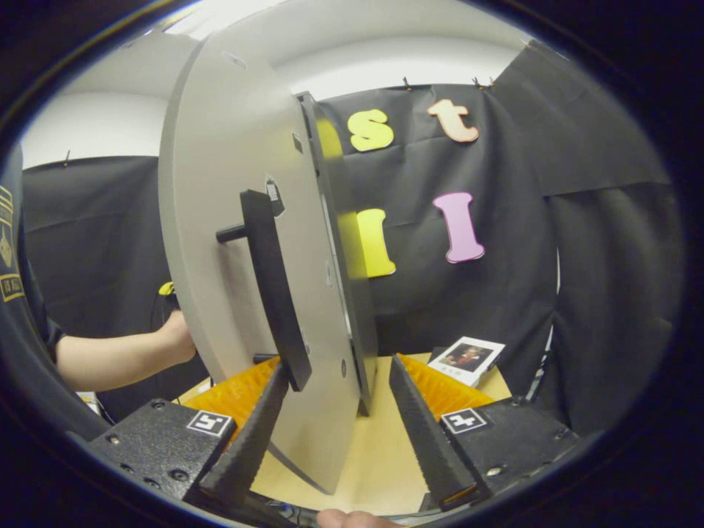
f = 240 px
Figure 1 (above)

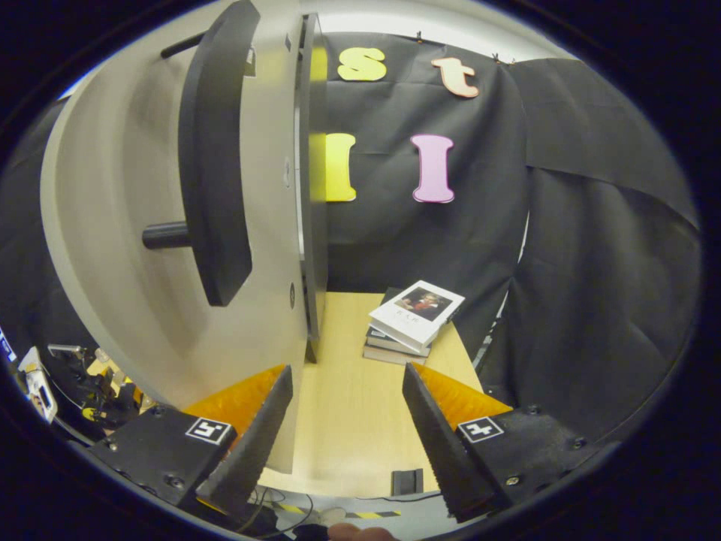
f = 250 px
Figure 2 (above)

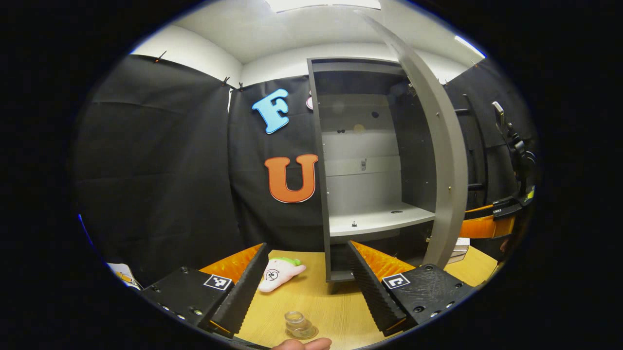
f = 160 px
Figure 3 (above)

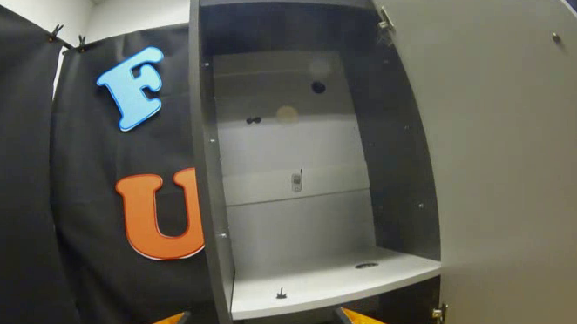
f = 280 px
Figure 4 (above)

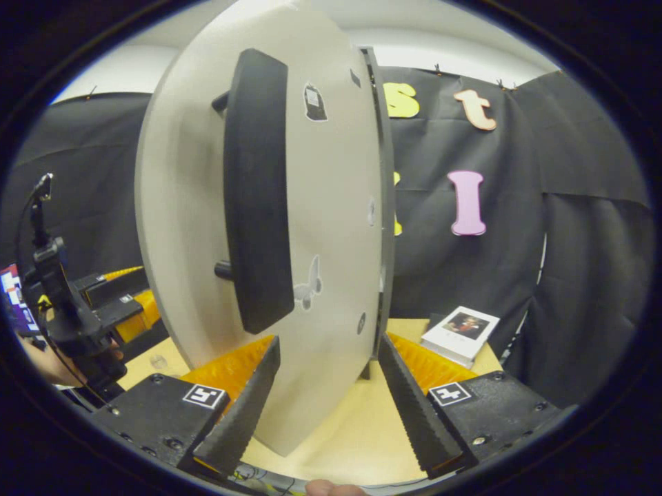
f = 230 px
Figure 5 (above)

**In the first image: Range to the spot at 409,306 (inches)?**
29.9

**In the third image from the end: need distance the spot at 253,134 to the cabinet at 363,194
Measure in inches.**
28.6

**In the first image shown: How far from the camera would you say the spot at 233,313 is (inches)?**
4.3

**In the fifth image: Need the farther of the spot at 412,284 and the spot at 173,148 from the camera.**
spot at 412,284

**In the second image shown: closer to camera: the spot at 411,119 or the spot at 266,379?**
spot at 266,379

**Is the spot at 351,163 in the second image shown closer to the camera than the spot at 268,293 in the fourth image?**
nope

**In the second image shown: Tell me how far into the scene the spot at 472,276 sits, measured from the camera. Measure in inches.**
31.5

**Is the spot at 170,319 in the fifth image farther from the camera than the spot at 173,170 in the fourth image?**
nope

